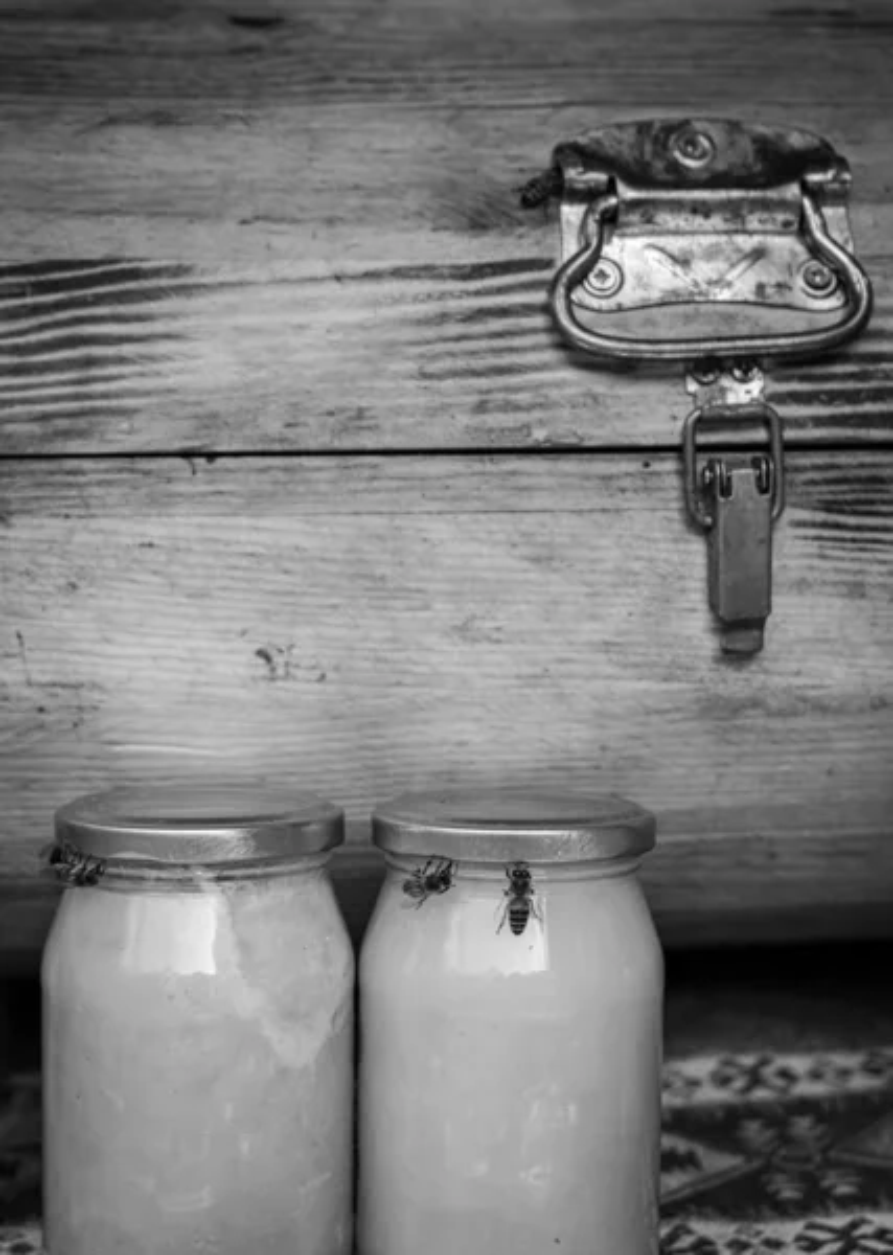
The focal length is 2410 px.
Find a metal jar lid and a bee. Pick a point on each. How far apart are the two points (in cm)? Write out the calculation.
Metal jar lid: at (199, 825), depth ≈ 53.4 cm
Bee: at (519, 900), depth ≈ 53.3 cm
Gap across the image ≈ 7.3 cm
Depth gap = 53.4 - 53.3 = 0.1 cm
Straight-line distance = sqrt(gap across the image^2 + depth gap^2) = sqrt(7.3^2 + 0.1^2) = 7.3 cm
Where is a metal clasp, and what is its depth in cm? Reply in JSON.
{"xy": [737, 521], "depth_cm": 60.1}
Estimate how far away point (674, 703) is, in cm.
60.9
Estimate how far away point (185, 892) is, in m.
0.536
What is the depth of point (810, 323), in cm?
60.4
